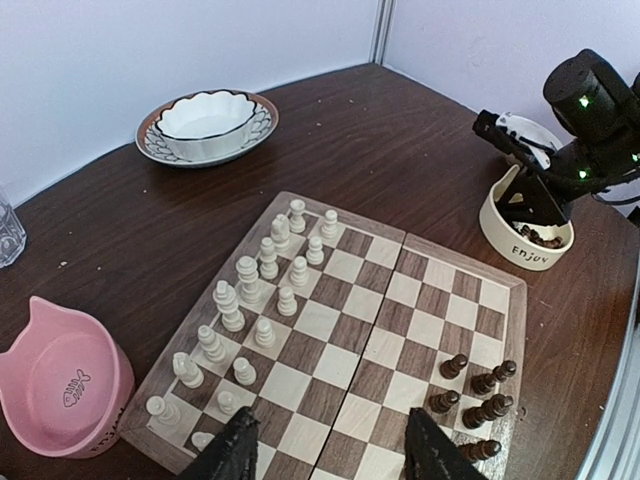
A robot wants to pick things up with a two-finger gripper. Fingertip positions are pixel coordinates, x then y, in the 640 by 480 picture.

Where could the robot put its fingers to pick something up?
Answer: [[176, 348], [206, 400]]

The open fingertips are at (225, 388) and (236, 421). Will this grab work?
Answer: Yes

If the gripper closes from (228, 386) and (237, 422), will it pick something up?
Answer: Yes

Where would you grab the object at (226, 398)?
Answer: [[222, 385], [237, 424]]

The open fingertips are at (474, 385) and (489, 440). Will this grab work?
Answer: Yes

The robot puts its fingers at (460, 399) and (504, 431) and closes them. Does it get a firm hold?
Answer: Yes

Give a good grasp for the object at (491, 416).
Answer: [[479, 390], [489, 433]]

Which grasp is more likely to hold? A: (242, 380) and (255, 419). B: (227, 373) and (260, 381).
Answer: B

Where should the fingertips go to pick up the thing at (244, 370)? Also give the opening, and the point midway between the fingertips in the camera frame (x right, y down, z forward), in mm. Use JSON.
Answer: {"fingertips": [[240, 355], [252, 393]], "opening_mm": 31, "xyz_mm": [-60, 90, 229]}

